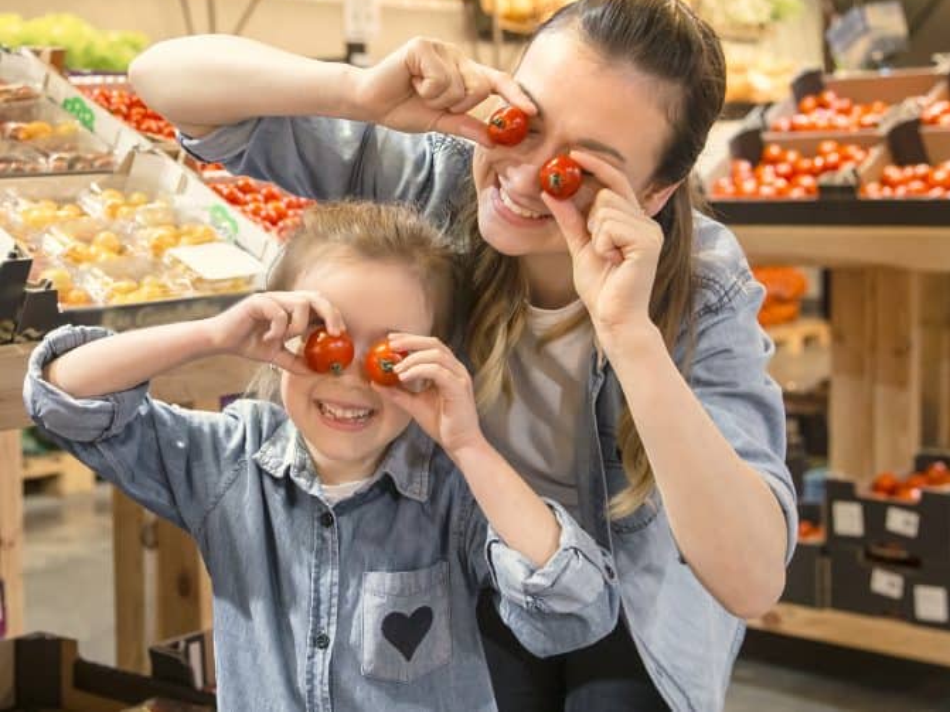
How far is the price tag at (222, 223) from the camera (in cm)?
276.2
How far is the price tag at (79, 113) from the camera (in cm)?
302.9
